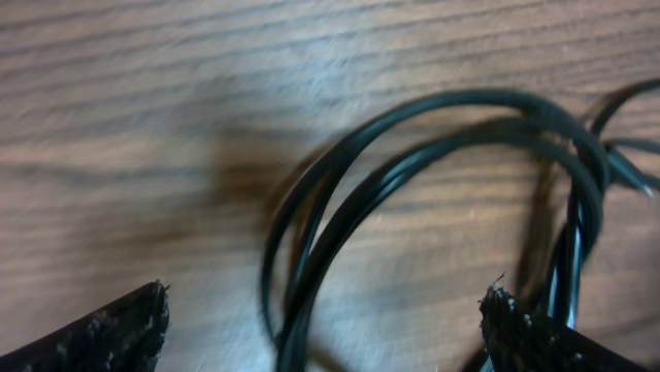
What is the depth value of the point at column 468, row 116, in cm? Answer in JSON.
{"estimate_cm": 13.5}
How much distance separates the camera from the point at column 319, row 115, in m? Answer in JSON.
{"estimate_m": 0.124}
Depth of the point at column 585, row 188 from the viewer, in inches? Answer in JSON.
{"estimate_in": 5.7}
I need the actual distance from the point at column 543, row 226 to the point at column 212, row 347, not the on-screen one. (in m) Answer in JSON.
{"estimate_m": 0.148}
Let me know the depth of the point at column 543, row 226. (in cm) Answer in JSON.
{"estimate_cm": 14.8}
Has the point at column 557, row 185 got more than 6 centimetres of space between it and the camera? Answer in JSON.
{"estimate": true}
